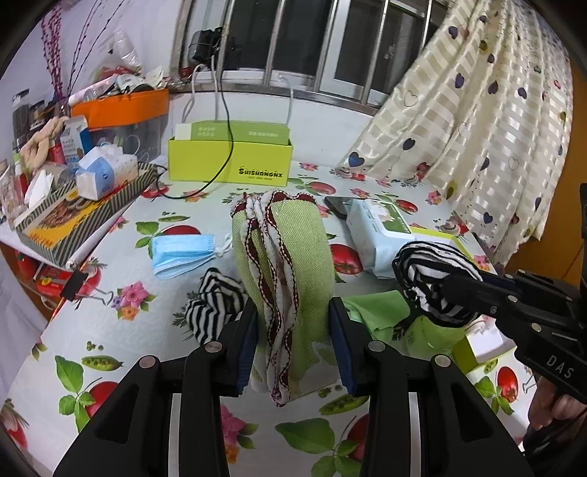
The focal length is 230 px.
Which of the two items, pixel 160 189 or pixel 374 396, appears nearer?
pixel 374 396

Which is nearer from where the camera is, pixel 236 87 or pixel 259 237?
pixel 259 237

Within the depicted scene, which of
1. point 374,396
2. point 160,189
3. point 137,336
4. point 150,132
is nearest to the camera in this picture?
point 374,396

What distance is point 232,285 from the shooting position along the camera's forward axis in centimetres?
21.5

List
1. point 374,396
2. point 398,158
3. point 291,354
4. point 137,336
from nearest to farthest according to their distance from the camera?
point 374,396, point 291,354, point 137,336, point 398,158

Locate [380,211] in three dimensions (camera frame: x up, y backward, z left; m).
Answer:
(0.054, -0.328, -0.137)

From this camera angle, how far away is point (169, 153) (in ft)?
1.32

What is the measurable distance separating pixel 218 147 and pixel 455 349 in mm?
530

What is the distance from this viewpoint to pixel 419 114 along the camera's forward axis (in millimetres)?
463

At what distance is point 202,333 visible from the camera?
191mm

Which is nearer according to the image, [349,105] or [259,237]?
[259,237]

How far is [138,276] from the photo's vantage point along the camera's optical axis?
0.24 metres

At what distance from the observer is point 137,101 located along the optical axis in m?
0.34

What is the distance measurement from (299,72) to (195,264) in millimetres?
640

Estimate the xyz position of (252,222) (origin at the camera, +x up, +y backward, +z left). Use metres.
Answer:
(0.011, -0.105, 0.018)

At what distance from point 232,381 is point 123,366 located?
0.18m

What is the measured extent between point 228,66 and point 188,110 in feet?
0.57

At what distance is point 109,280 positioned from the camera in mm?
217

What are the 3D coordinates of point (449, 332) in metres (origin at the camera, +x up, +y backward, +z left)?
(-0.086, -0.173, -0.157)

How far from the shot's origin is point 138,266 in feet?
0.81

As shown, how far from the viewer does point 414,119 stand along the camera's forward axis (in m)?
0.48

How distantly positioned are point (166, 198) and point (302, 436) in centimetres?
42.7

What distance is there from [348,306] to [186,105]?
65.5 centimetres
